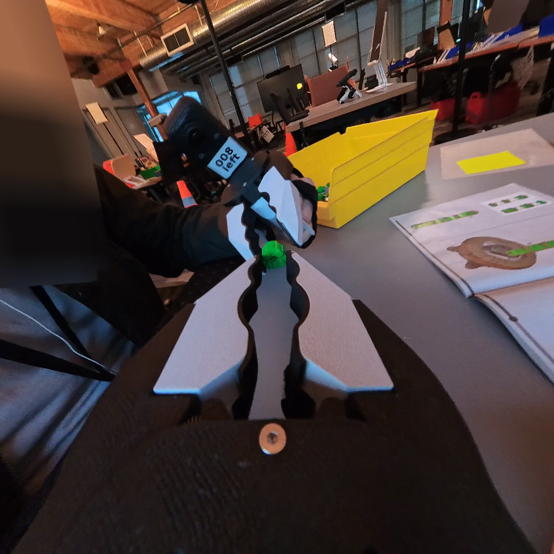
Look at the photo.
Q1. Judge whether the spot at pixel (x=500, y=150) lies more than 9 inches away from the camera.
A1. Yes.

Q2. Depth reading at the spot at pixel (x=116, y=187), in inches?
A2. It's roughly 14.4 inches from the lens.

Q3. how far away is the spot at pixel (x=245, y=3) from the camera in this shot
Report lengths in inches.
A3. Somewhere near 176.7 inches.

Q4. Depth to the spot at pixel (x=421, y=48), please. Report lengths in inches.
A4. About 182.3 inches from the camera.

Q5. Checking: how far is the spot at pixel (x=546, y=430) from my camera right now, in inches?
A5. Close to 5.3 inches.

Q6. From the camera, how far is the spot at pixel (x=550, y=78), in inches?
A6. It's about 80.2 inches away.

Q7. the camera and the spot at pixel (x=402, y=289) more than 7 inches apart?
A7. Yes.

